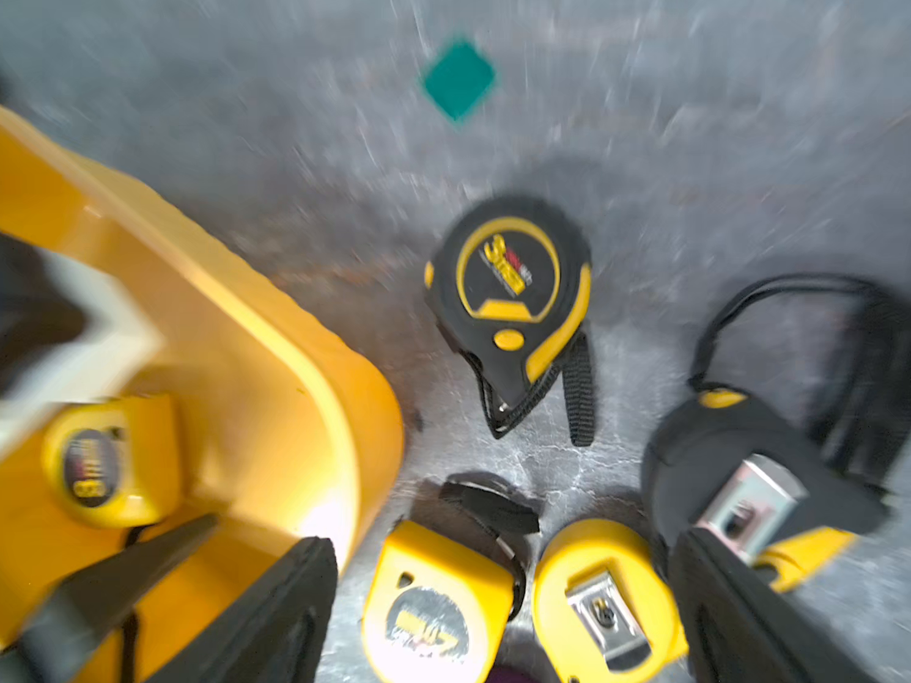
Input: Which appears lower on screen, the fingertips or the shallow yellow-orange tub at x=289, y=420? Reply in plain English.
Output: The fingertips are lower in the picture.
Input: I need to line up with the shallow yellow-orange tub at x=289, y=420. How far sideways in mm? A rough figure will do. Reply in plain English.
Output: 110 mm to the left to line up with the shallow yellow-orange tub at x=289, y=420.
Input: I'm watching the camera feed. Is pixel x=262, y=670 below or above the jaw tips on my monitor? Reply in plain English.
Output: In the picture, pixel x=262, y=670 is below the jaw tips.
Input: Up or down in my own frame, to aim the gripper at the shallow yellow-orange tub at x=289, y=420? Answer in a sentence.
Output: For pointing at the shallow yellow-orange tub at x=289, y=420, the required vertical shift in gripper coordinates is down.
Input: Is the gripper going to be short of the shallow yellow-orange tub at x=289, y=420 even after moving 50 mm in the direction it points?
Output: yes
